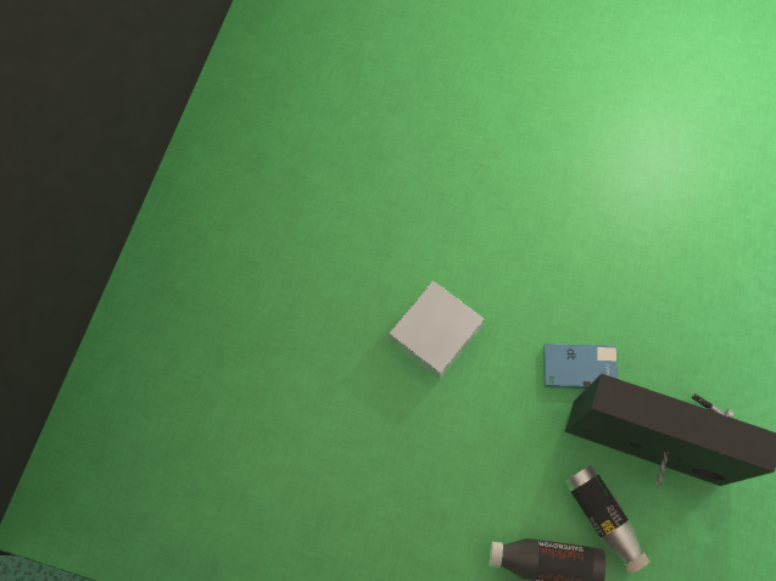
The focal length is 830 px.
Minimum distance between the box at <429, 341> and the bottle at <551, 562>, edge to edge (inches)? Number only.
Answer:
8.8
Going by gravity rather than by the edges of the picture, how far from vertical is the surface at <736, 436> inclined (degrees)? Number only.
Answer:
90
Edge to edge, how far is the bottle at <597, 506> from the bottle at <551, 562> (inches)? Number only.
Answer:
0.3
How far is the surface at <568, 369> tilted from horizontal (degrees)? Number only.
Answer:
0
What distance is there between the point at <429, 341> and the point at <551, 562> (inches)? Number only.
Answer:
12.6
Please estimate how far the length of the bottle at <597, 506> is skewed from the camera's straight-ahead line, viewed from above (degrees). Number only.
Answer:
27
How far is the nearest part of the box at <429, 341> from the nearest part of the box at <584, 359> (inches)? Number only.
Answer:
3.5
